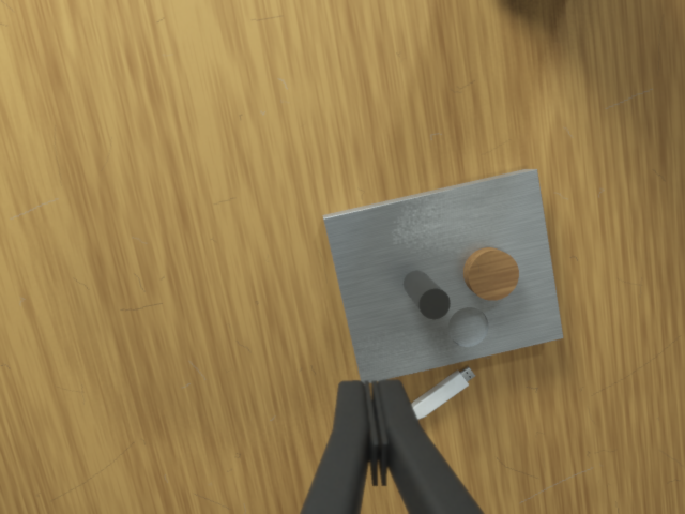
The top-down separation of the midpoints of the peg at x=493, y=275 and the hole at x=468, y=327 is 1.4 inches.
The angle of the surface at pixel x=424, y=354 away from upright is 90 degrees.
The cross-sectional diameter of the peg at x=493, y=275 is 1.2 inches.
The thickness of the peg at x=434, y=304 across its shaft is 0.6 inches.
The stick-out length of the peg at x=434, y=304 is 1.9 inches.
